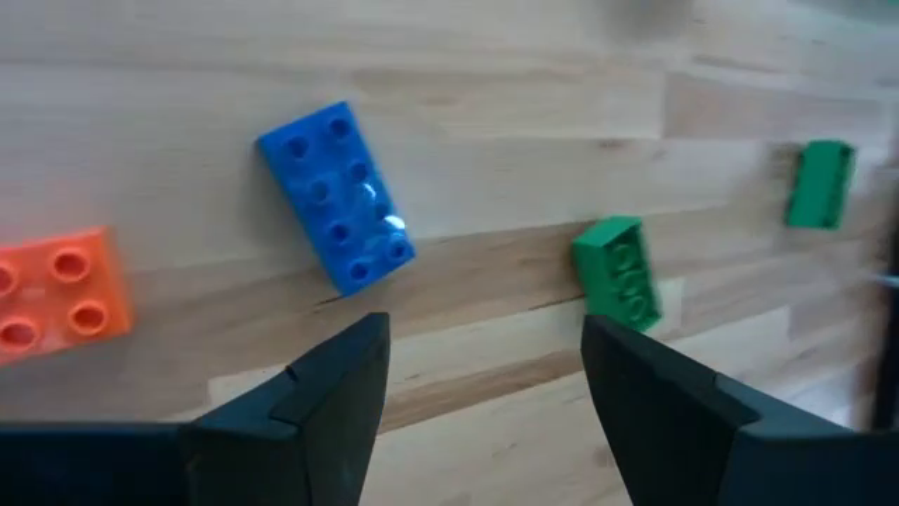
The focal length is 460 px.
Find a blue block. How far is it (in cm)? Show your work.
Location: (339, 198)
Opposite edges: (299, 119), (379, 279)
Apparent size = √((379 - 299)² + (279 - 119)²) = 179 px
Actual size ≈ 6.3 cm
Depth = focal length × actual size / apparent size = 460 × 6.3 / 179 = 16.2 cm
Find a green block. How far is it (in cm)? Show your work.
Location: (618, 271)
Opposite edges: (581, 283), (651, 268)
Apparent size = √((651 - 581)² + (283 - 268)²) = 72 px
Actual size ≈ 3.8 cm
Depth = focal length × actual size / apparent size = 460 × 3.8 / 72 = 24.3 cm
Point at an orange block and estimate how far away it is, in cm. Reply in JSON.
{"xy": [56, 287], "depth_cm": 12.8}
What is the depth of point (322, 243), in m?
0.16
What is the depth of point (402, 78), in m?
0.19
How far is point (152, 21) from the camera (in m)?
0.15
